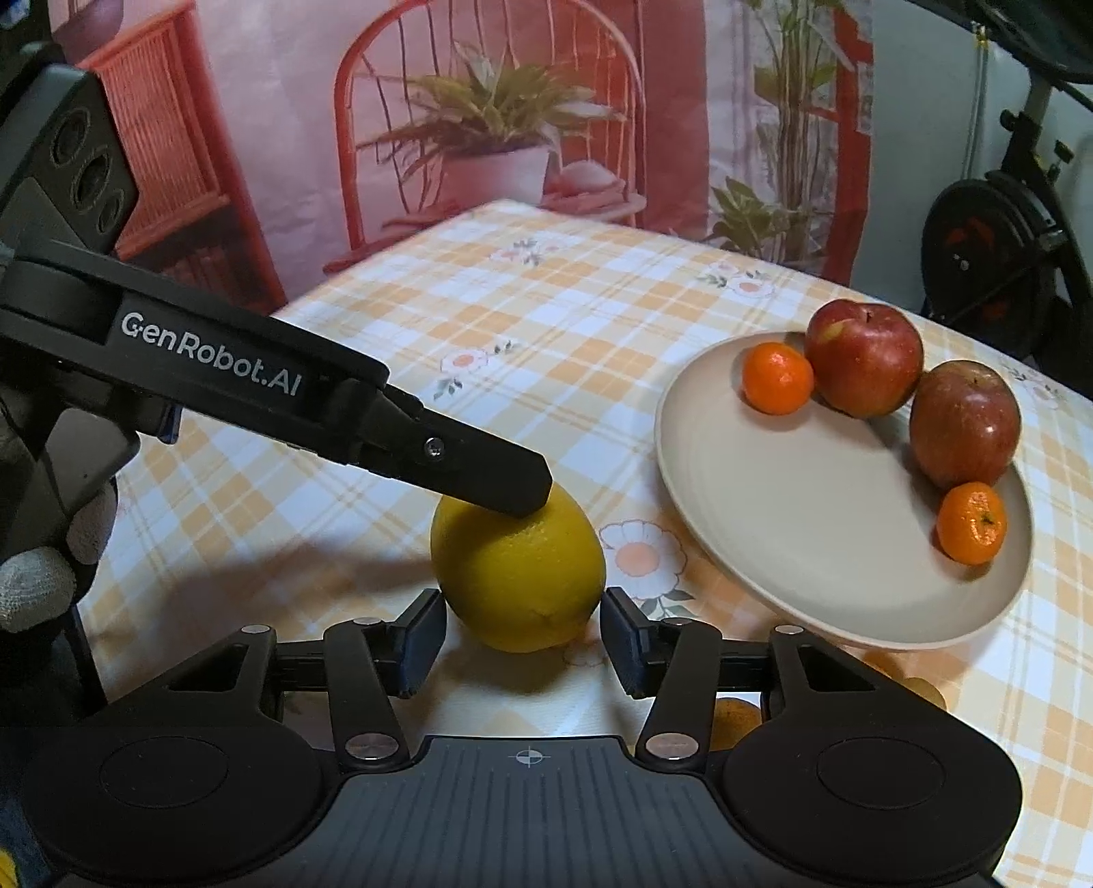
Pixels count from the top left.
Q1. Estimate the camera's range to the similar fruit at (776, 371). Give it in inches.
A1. 8.8 inches

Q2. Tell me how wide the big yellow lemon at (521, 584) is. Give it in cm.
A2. 4.7 centimeters

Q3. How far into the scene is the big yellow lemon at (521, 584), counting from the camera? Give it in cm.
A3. 12.8 centimeters

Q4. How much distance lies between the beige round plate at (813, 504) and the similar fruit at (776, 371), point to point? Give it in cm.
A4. 6.8 centimeters

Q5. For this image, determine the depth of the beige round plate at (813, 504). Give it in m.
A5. 0.201 meters

